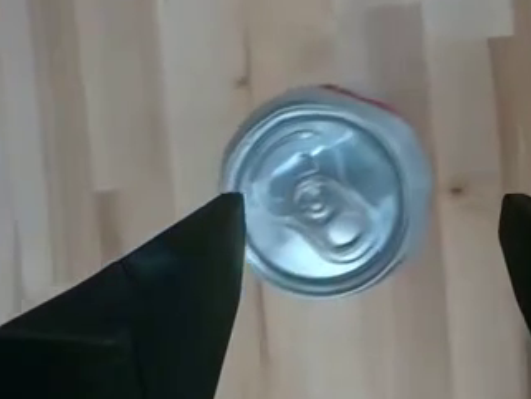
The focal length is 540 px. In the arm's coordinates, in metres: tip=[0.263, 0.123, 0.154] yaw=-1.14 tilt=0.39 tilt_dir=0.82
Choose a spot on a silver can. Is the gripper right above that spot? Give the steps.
Silver can: pixel (326, 168)
Going straight down, the gripper lands at: (396, 196)
Offset right in the image ≈ -0.019 m
Offset up in the image ≈ 0.007 m
Image right, in the arm's axes = (cos(yaw), sin(yaw)) = (cos(-1.14), sin(-1.14)) = (0.418, -0.909)
Image up, in the arm's axes = (-sin(yaw), cos(yaw)) = (0.909, 0.418)
Move = offset right * image right + offset up * image up = -0.019 * (0.418, -0.909) + 0.007 * (0.909, 0.418) = (-0.002, 0.020) m
Target = tip + move = (0.263, 0.123) + (-0.002, 0.020) = (0.261, 0.143) m
Length of the move = sqrt((-0.002)^2 + 0.020^2) = 0.02010 m
Lined up (within 0.02 m)? 0.02010 >= 0.02, so no
